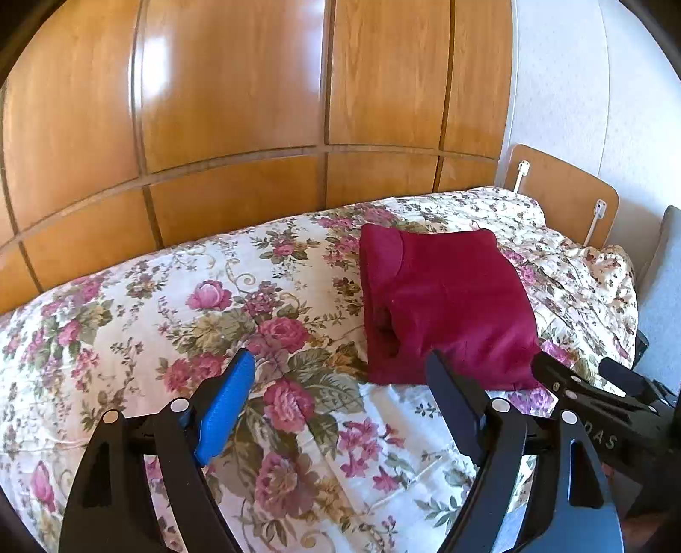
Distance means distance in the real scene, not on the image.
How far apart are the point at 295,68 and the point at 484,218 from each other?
587 mm

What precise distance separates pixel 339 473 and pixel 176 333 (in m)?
0.24

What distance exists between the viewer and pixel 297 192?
57.8 centimetres

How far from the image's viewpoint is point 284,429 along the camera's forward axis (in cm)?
19.3

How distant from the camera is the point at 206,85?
351 mm

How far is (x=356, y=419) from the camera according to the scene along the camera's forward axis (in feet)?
0.67

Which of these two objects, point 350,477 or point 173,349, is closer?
point 350,477

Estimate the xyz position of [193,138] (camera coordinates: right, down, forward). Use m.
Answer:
(-0.283, -0.269, 0.401)

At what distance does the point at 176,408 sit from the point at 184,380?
0.630 feet

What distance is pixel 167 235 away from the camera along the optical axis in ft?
1.55

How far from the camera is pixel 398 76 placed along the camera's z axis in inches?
20.04

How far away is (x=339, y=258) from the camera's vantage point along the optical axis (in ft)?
1.37

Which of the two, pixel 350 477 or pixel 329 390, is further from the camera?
pixel 329 390

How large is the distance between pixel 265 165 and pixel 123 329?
0.41 metres

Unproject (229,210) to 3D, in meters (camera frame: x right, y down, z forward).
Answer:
(-0.239, -0.144, 0.520)

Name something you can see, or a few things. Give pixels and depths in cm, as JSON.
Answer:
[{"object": "wooden panelled wall", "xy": [238, 105], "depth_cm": 40.7}, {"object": "bed", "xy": [139, 306], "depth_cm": 29.3}]

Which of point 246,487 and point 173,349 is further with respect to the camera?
point 173,349

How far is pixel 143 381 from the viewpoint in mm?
207
